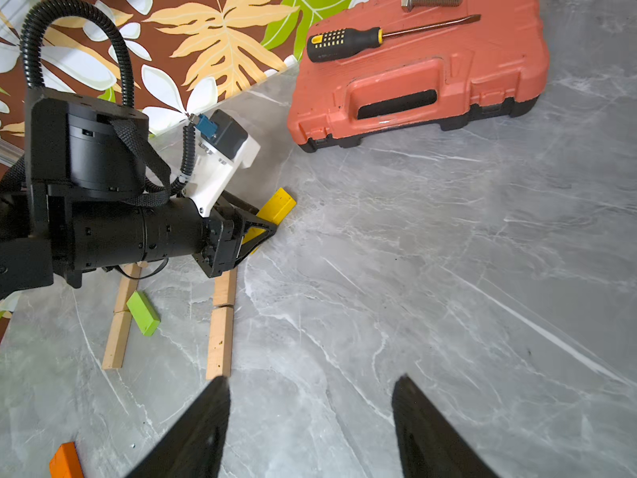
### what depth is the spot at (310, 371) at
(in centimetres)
Roughly 28 centimetres.

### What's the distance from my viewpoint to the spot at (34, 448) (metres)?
Roughly 0.40 metres.

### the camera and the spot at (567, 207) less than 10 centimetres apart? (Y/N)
N.

